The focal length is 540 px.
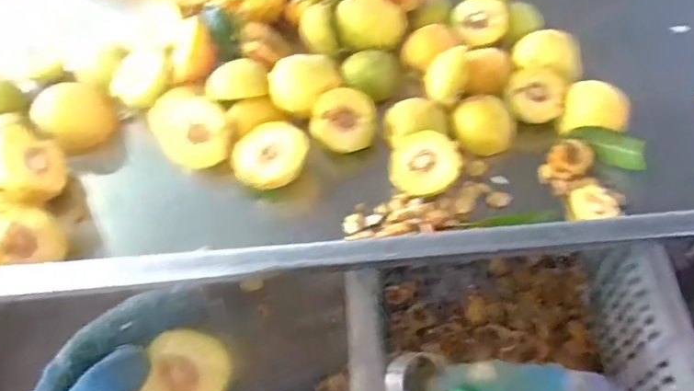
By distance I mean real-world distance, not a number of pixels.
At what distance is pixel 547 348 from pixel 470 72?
445 millimetres

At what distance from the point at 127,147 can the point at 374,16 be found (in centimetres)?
27.5

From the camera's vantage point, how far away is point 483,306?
0.813 m

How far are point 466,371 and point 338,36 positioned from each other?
377 millimetres

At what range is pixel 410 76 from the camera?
0.560 m

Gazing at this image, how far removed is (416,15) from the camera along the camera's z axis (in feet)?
1.947

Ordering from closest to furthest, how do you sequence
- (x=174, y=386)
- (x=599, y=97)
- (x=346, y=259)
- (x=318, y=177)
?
(x=174, y=386), (x=346, y=259), (x=599, y=97), (x=318, y=177)

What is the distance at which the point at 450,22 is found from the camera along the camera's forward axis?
586 millimetres

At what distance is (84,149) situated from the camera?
22.06 inches

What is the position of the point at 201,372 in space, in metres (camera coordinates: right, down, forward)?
(-0.084, 0.105, 0.328)

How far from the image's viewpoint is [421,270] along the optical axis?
0.850 m

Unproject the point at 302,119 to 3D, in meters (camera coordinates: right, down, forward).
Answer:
(-0.038, -0.070, 0.525)

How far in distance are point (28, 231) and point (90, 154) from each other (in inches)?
4.19

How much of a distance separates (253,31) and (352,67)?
104mm

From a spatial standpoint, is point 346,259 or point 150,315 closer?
point 150,315

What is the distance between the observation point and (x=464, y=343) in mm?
799

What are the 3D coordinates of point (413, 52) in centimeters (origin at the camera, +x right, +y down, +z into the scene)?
(7.0, -14.4, 56.2)

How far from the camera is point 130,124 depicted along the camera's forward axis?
57.4 centimetres

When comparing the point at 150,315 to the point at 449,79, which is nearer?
the point at 150,315

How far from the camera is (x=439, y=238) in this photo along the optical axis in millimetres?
443

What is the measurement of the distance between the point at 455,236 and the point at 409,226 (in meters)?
0.039

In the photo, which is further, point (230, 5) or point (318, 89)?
point (230, 5)

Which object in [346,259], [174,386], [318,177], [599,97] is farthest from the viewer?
[318,177]
